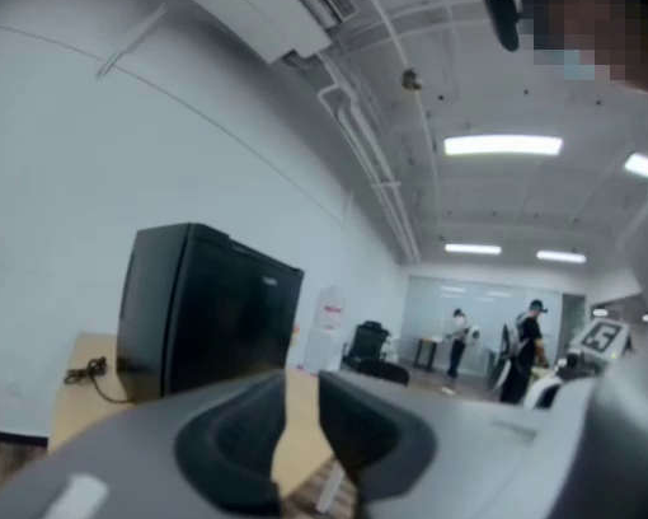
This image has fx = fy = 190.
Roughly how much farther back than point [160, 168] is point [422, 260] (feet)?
About 14.9 feet.
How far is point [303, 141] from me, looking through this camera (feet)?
Close to 6.1 feet.
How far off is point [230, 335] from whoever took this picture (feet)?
I'd estimate 1.2 feet.
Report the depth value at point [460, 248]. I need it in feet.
Roughly 13.5 feet.
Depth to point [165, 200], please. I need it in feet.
2.7 feet from the camera.
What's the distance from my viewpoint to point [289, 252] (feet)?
The camera is 5.5 feet from point [289, 252].
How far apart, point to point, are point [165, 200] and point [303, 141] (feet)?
I get 4.9 feet.
